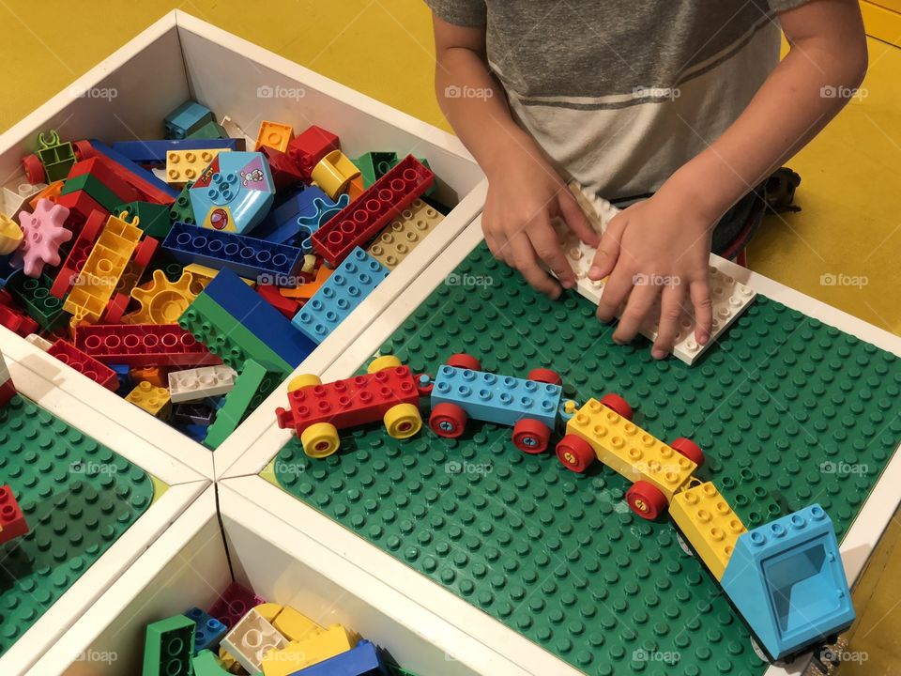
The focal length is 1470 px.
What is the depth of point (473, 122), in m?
0.99
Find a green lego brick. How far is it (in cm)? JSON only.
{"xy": [228, 336], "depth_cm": 95.5}
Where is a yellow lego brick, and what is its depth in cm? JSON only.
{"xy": [631, 449], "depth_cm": 84.3}
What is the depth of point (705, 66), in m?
0.94
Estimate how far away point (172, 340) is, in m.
0.98
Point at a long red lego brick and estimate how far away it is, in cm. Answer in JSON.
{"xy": [143, 345], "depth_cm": 98.4}
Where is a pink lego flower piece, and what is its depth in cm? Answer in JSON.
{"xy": [42, 237], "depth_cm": 101.0}
